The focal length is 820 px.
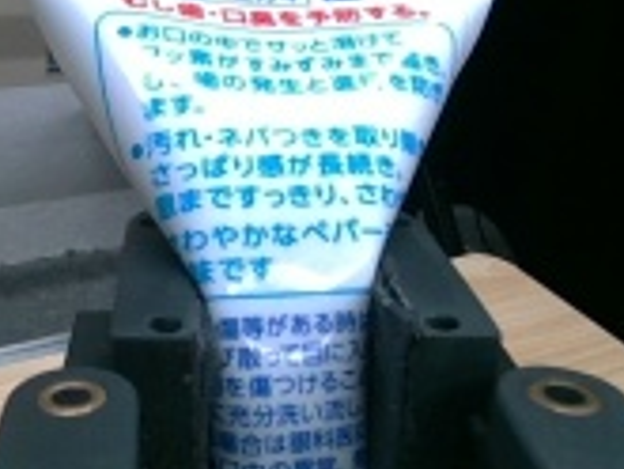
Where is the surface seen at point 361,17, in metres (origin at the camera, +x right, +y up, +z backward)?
(0.005, 0.025, -0.096)

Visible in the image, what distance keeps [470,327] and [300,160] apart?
0.025m

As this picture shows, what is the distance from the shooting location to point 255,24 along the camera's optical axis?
0.304 feet

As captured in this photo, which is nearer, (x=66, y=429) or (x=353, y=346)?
(x=66, y=429)

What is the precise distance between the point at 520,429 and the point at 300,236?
3.0 cm

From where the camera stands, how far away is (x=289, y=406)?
87 mm

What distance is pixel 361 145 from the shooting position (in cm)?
9.2

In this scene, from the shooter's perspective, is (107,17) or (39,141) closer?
(107,17)

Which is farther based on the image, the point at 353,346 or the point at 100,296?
the point at 100,296

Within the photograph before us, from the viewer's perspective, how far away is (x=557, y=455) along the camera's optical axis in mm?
68

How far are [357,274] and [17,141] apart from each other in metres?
1.957

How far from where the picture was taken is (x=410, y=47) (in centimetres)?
9.6

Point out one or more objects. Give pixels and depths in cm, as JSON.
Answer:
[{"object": "toothpaste tube", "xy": [270, 149], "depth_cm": 9.0}]

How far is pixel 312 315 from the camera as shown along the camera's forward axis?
8.8 cm

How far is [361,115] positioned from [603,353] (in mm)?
496

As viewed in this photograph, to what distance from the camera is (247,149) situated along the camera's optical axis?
0.089 m

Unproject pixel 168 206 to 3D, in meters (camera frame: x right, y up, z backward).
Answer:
(-0.016, 0.003, -0.088)

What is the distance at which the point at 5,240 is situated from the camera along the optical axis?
60.80 inches
